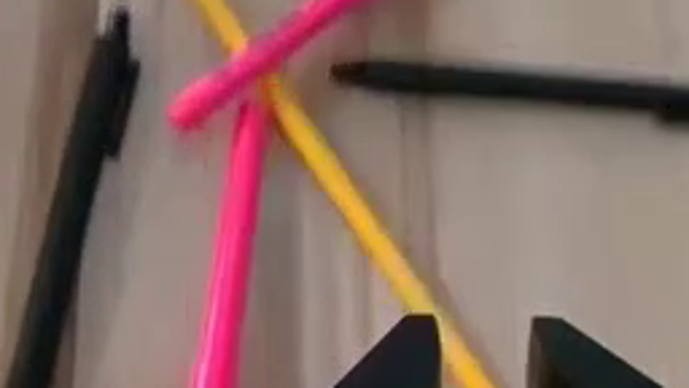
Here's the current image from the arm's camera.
Prompt: In this picture, how far from the camera is the point at (x=87, y=160)? A rough figure will do.
Response: 25 cm

Prompt: If I'm looking through this camera, how far away is the point at (x=232, y=251)? A rough figure will do.
Response: 24 cm

Prompt: depth of the point at (x=434, y=141)
A rough figure will do.
Response: 26 cm

Prompt: how far away is the point at (x=666, y=114) from the point at (x=232, y=251)
A rough figure will do.
Response: 14 cm

